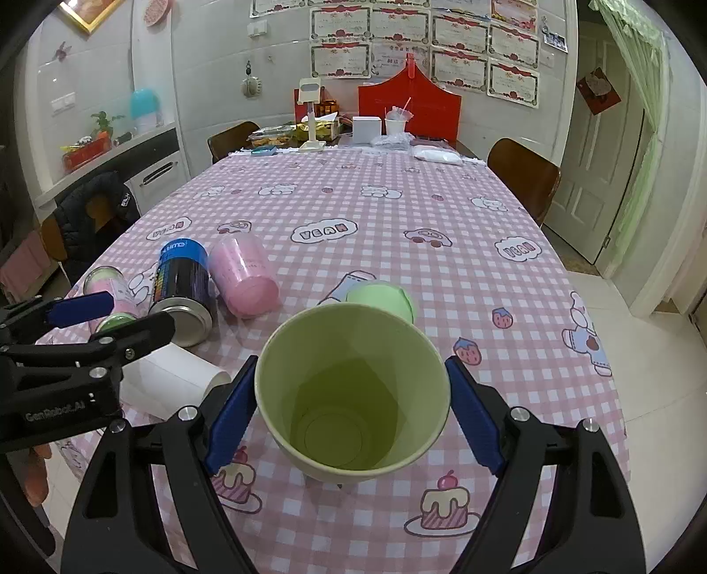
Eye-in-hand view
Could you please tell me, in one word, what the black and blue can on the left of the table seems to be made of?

Metal

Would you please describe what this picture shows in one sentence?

A black gripper with blue pads is around a pale green cup over a long table with a pink-and-white checkered cloth, with cans and other cups nearby and certificates on the wall at the back of the room.

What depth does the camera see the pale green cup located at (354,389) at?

14.9 centimeters

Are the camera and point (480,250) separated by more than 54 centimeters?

nope

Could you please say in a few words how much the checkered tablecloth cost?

Sorry, the photo can't show that.

